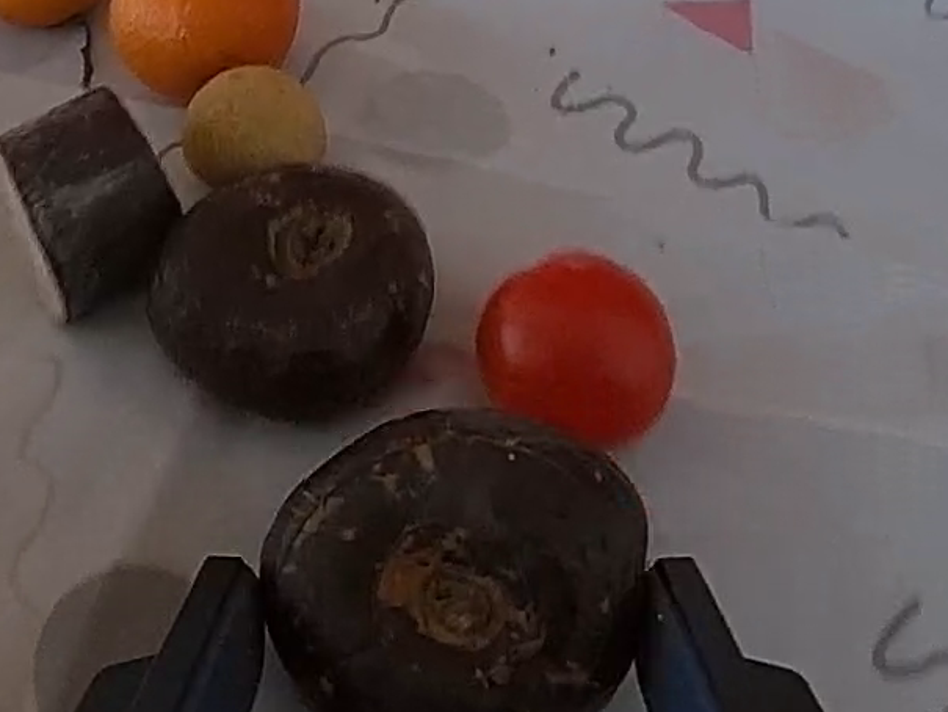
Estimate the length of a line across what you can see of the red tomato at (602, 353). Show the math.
Real span ≈ 3.0 cm
Edges: (483, 305), (675, 383)
Span in pixels = √((675 - 483)² + (383 - 305)²) = 207 px
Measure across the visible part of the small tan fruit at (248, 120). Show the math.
Real span ≈ 2.5 cm
Edges: (183, 136), (317, 105)
Span in pixels = √((317 - 183)² + (136 - 105)²) = 138 px
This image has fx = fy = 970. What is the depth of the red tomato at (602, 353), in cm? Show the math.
Depth = focal length · real span / span in pixels = 970 · 3.0 / 207 = 14.1 cm
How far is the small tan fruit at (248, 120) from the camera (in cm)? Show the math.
Depth = focal length · real span / span in pixels = 970 · 2.5 / 138 = 17.6 cm
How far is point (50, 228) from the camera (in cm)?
13.8
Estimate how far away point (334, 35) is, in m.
0.209
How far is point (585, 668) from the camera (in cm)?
10.3
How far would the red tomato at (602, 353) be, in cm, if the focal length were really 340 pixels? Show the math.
Depth = focal length · real span / span in pixels = 340 · 3.0 / 207 = 4.9 cm
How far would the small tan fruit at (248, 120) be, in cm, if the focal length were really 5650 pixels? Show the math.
Depth = focal length · real span / span in pixels = 5650 · 2.5 / 138 = 102.4 cm
